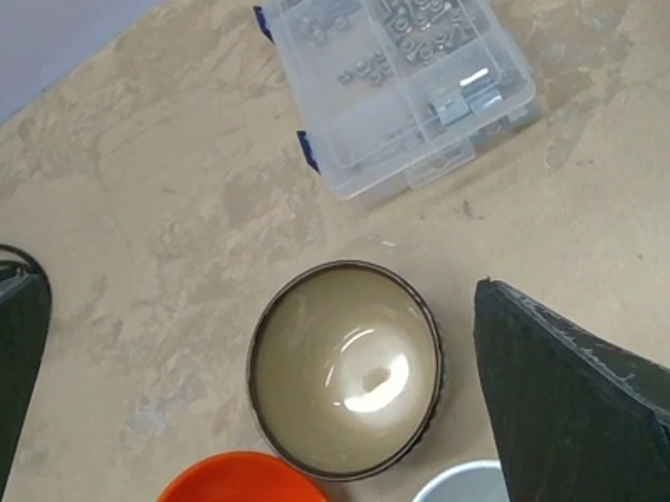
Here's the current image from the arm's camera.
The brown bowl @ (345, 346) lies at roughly 429 mm from the camera.
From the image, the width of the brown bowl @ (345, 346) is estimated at 109 mm.
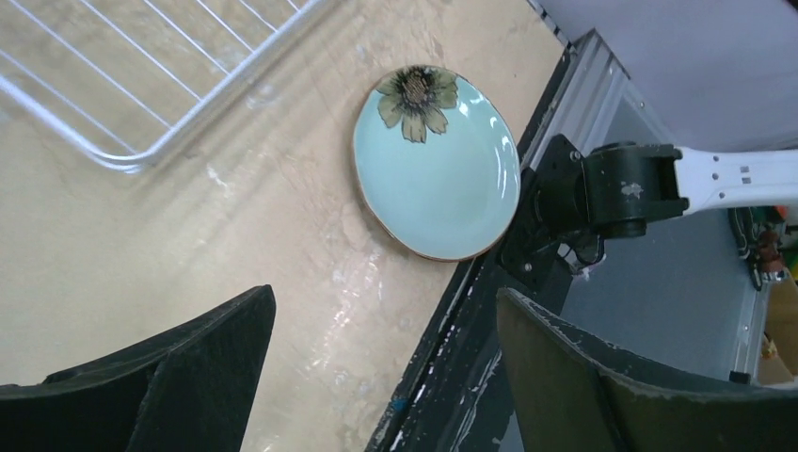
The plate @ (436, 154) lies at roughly 422 mm from the camera.
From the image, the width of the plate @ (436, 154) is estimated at 194 mm.
